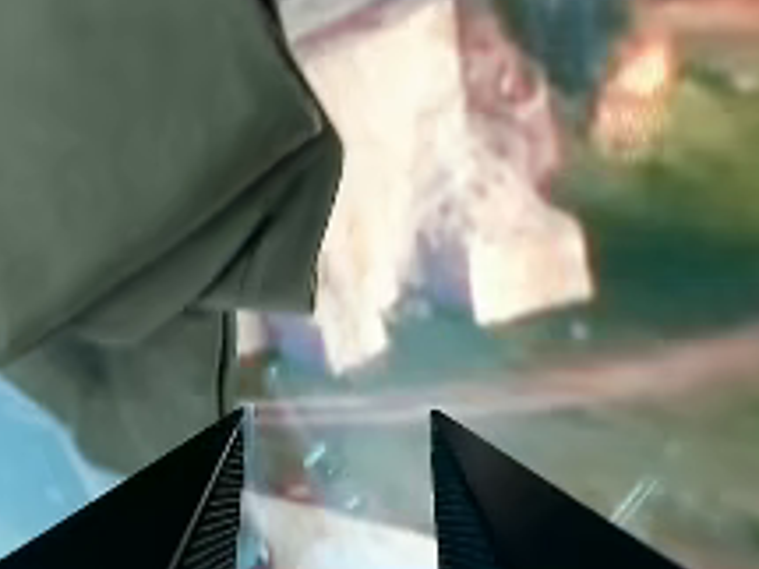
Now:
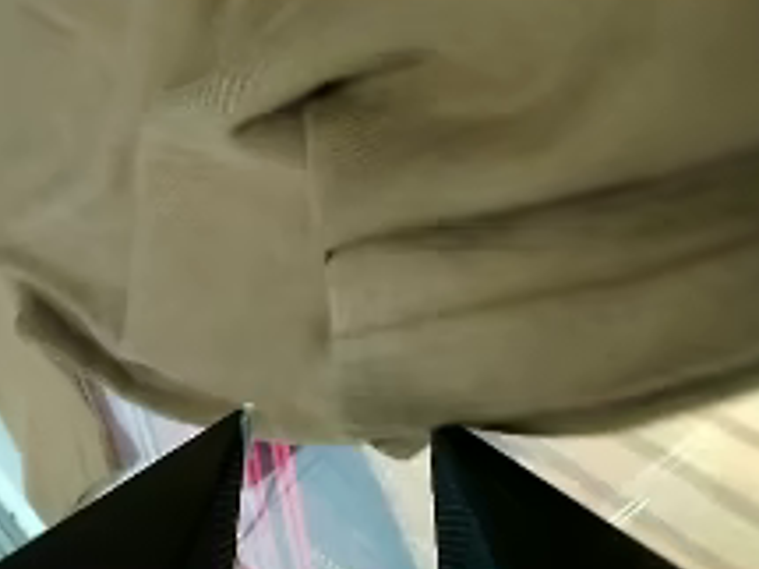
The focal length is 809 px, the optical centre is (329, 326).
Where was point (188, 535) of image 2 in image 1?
on the gripper
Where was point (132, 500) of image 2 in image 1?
on the gripper
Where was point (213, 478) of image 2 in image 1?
on the gripper
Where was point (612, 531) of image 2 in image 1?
on the gripper
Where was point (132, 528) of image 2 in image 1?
on the gripper
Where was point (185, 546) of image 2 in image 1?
on the gripper
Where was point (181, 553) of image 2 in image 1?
on the gripper
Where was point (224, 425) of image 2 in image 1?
on the gripper
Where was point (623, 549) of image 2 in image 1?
on the gripper
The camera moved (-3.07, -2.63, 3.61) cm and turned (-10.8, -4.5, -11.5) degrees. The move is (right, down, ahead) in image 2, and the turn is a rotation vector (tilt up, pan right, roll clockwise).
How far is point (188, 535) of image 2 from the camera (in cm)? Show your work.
Same point in image 1: it moves with the camera, so can't triangulate
Depth ≈ 14.4 cm
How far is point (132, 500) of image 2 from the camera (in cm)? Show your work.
Same point in image 1: it moves with the camera, so can't triangulate
Depth ≈ 14.4 cm
